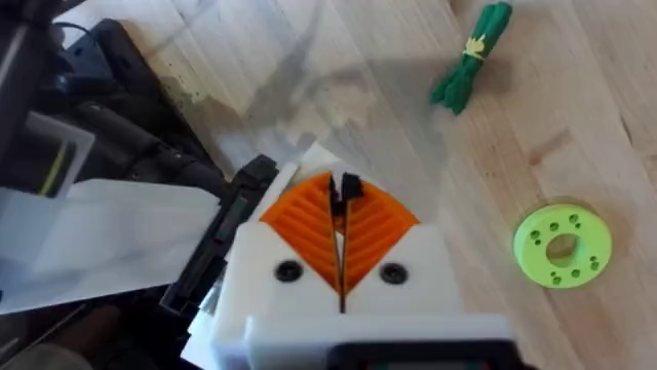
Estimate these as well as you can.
> Tell me the distance from the camera to the spot at (249, 267). Report lengths in centimeters. Roughly is fine. Format: JSON
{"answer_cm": 13}
> Work out how far the spot at (502, 285) is from the camera's viewpoint. Report lengths in centimeters. Roughly is fine. Format: JSON
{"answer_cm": 42}
> what is distance of the spot at (640, 263) to the camera
Report lengths in centimeters. Roughly is fine. Format: JSON
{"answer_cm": 40}
> From where this photo was taken, how far away is the spot at (348, 103), in centimeters? Roughly is fine. Format: JSON
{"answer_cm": 39}
> Let me check the distance from the spot at (502, 285) to the spot at (440, 216). Report lengths in centimeters. Roughly is fine. Format: JSON
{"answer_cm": 11}
> What is the Euclidean distance between the spot at (570, 308) and the spot at (249, 267), in centimeters? Roughly is fine. Format: JSON
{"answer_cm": 42}
> Report the point-to-point distance between the spot at (348, 103) and the spot at (495, 159). Report lengths in centimeters. Roughly is fine. Format: JSON
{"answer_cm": 16}
